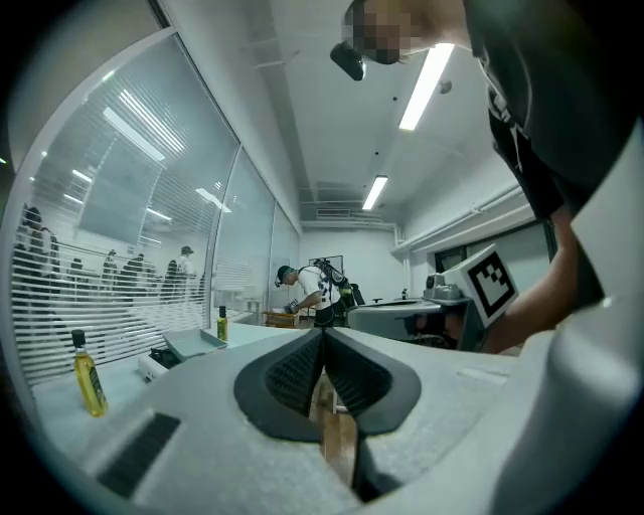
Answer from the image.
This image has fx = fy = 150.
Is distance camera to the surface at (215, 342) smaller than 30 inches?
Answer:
yes
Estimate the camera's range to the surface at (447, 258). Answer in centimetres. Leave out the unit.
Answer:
297.2
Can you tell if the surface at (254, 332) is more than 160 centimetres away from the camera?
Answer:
no
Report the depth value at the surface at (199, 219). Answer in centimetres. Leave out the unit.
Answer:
83.6
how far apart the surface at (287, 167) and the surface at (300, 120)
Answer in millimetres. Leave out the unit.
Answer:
938
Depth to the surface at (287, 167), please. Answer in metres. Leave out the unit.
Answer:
2.582
